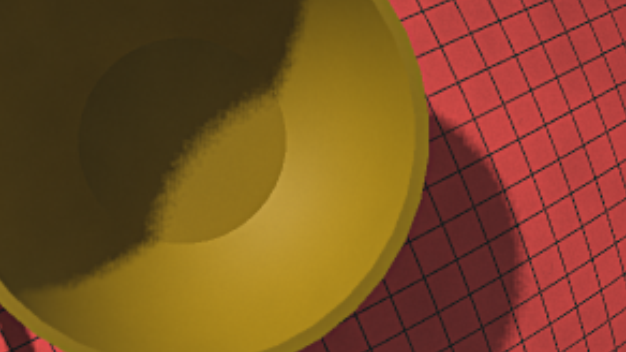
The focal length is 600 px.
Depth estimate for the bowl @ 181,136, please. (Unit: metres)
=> 0.138
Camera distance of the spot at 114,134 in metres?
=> 0.135
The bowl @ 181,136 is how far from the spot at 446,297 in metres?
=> 0.081
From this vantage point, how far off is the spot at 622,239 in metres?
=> 0.168
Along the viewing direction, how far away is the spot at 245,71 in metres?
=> 0.142
